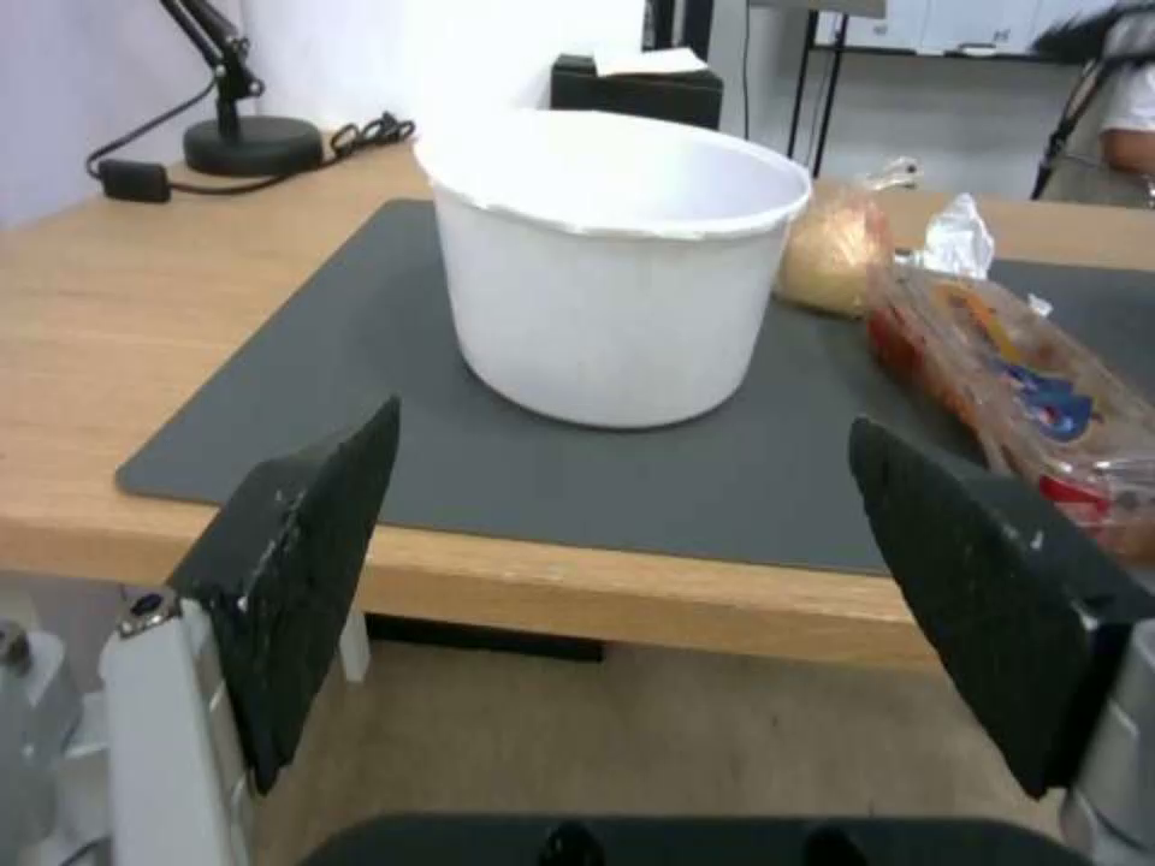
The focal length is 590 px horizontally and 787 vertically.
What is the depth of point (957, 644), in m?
0.095
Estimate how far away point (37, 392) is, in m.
0.331
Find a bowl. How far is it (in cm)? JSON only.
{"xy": [614, 265], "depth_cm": 27.9}
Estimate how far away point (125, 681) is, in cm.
6.5
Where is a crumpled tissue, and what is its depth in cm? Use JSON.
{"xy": [960, 238], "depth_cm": 53.4}
